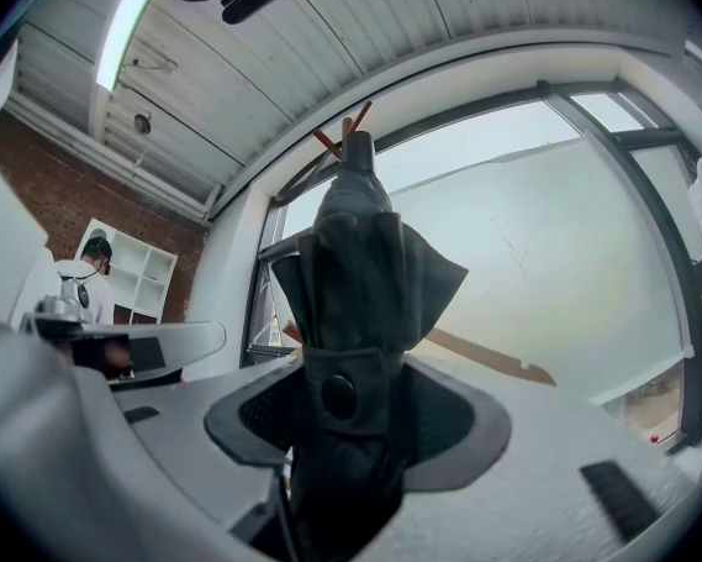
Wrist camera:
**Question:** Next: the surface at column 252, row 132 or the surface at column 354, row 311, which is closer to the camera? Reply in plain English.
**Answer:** Between the surface at column 252, row 132 and the surface at column 354, row 311, the one closer to the camera is the surface at column 354, row 311.

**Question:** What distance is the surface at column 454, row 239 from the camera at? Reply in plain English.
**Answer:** The depth of the surface at column 454, row 239 is 0.80 meters.

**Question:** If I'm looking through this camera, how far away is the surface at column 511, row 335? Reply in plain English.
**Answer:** The surface at column 511, row 335 lies at roughly 0.58 meters from the camera.

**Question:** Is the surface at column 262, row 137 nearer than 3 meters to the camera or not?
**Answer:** yes

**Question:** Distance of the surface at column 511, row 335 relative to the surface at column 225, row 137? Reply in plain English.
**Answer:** Going straight from the surface at column 225, row 137 to the surface at column 511, row 335 covers 2.64 meters.

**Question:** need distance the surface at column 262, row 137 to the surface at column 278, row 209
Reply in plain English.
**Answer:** The real-world distance between the surface at column 262, row 137 and the surface at column 278, row 209 is approximately 0.77 meters.

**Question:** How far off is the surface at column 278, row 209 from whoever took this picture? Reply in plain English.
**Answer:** Relative to the camera, the surface at column 278, row 209 sits at a depth of 1.88 meters.

